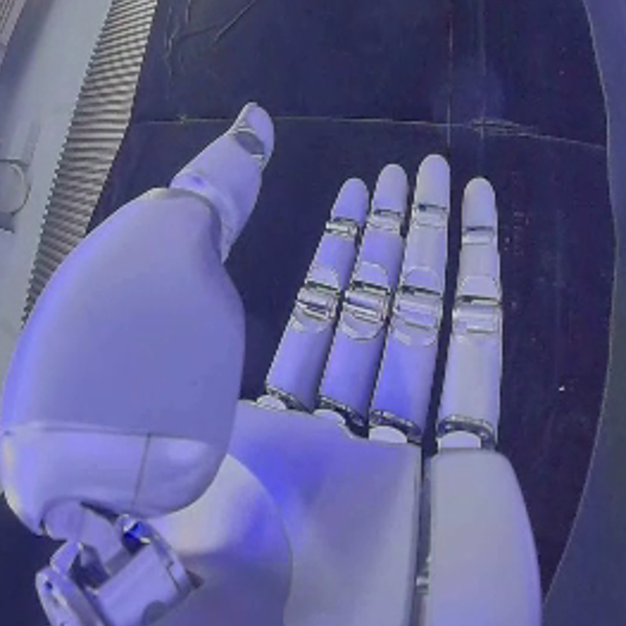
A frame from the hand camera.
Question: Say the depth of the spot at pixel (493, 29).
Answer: About 60.0 centimeters

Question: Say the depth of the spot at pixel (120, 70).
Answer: About 96.7 centimeters

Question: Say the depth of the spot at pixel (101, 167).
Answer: About 94.7 centimeters

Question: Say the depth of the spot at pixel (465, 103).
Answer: About 62.6 centimeters

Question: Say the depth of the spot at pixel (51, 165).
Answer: About 105.4 centimeters

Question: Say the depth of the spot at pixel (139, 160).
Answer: About 87.9 centimeters

